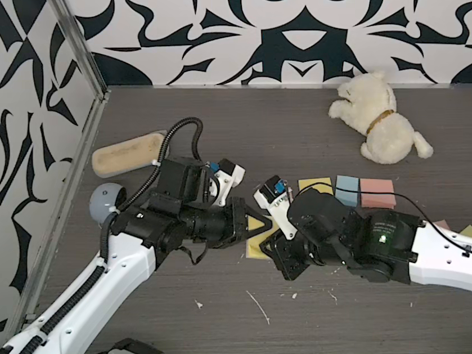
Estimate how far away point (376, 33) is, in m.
1.132
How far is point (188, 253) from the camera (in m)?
0.646
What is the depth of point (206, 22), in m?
1.096
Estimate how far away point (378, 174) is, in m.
1.034
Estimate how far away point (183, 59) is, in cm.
118.7
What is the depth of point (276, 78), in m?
1.256
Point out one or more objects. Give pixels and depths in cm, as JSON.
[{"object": "white plush dog toy", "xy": [367, 103], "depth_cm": 105.4}]
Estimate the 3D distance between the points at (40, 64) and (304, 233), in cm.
78.7
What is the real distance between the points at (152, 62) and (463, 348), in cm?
100.5
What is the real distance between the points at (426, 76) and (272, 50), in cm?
46.2
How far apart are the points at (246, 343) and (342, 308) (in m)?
0.197
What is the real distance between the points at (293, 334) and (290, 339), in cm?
1.2
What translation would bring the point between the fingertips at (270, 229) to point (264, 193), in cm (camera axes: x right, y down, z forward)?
-0.6, -8.0, -11.1
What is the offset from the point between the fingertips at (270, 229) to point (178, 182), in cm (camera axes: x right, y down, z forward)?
-12.9, -10.1, -13.9
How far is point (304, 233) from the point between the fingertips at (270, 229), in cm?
22.1
